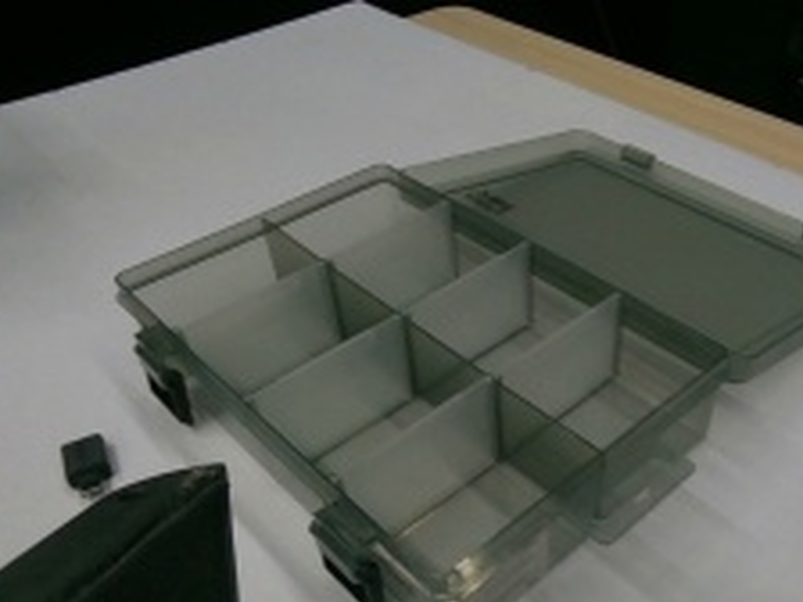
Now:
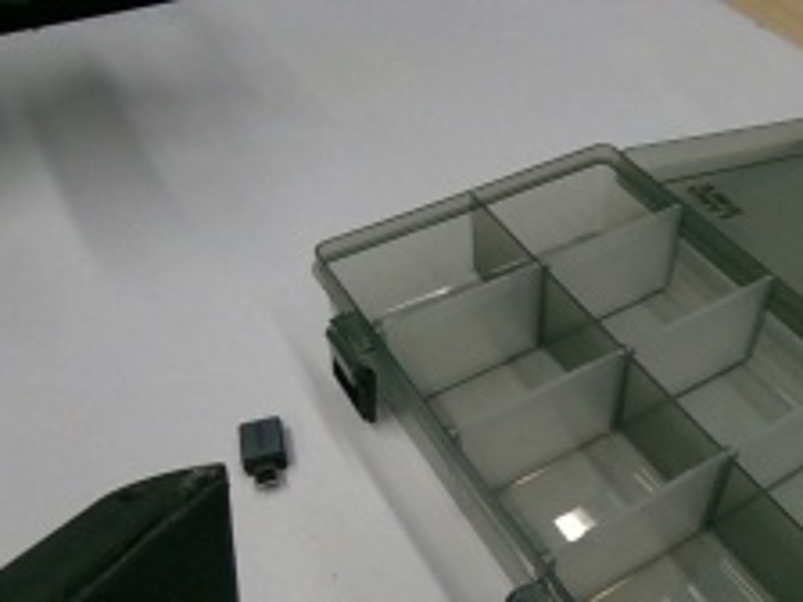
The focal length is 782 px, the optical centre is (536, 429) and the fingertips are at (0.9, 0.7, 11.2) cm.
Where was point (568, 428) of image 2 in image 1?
[367, 395]
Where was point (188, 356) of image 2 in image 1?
[7, 400]
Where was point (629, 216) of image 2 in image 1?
[411, 223]
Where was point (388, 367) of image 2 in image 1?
[193, 365]
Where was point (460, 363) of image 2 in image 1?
[268, 361]
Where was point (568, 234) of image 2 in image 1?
[356, 242]
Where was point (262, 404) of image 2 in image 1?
[83, 426]
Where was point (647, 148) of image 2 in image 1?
[426, 167]
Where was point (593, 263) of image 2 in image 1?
[376, 257]
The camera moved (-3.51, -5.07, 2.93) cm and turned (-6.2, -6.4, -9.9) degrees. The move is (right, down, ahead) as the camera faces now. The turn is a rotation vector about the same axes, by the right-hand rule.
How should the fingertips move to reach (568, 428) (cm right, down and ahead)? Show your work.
Match in image 1: (367, 395)
Lens distortion: small
With the camera's turn undone = (367, 395) rotated by (6.2, 6.4, 9.9) degrees = (470, 290)
Disparity in y = 290 - 428 = -138 px
Pixels from centre = 290 - 429 = -139 px
Depth = (focal length * move down - pixels from centre * move ahead) / disparity = (782 * (-5.07) - (-139) * 2.93) / (-138) = (-3964.74 - (-407.27)) / (-138) = -3557.47 / (-138) = 25.8 cm
Right of the camera = (x - centre x) * depth / focal length = (568 - 536) * 25.8 / 782 = 1.1 cm
Down from the camera = (y - centre y) * depth / focal length = (428 - 429) * 25.8 / 782 = 0.0 cm
From the fingertips = (right, down, depth) - fingertips = (1.1, 0.0, 25.8) - (0.9, 0.7, 11.2) = (0.2, -0.7, 14.6) cm
If I closed now, would that point be between the fingertips? no
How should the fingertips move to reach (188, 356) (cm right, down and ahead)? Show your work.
Match in image 1: (7, 400)
Lens distortion: small
With the camera's turn undone = (7, 400) rotated by (6.2, 6.4, 9.9) degrees = (138, 240)
Disparity in y = 240 - 356 = -116 px
Pixels from centre = 240 - 429 = -189 px
Depth = (focal length * move down - pixels from centre * move ahead) / disparity = (782 * (-5.07) - (-189) * 2.93) / (-116) = (-3964.74 - (-553.77)) / (-116) = -3410.97 / (-116) = 29.4 cm
Right of the camera = (x - centre x) * depth / focal length = (188 - 536) * 29.4 / 782 = -13.1 cm
Down from the camera = (y - centre y) * depth / focal length = (356 - 429) * 29.4 / 782 = -2.7 cm
From the fingertips = (right, down, depth) - fingertips = (-13.1, -2.7, 29.4) - (0.9, 0.7, 11.2) = (-14.0, -3.4, 18.2) cm
If I closed now, would that point be between the fingertips? no
